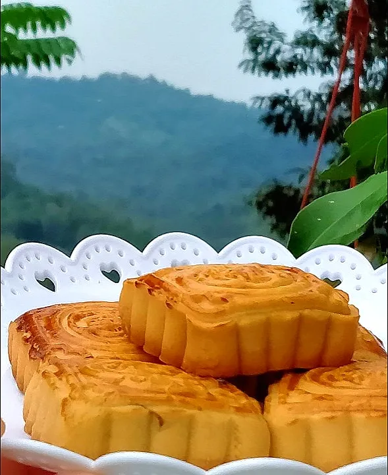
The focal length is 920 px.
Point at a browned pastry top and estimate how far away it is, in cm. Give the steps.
Location: (241, 291)
Edges: (124, 284), (348, 297)
Size in the image = √((348 - 124)² + (297 - 284)²) = 224 px
Real size ≈ 6.5 cm
Distance = focal length · real size / size in the image = 920 · 6.5 / 224 = 26.7 cm
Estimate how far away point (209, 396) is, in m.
0.250
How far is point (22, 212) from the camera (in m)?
0.258
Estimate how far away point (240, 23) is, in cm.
27.5
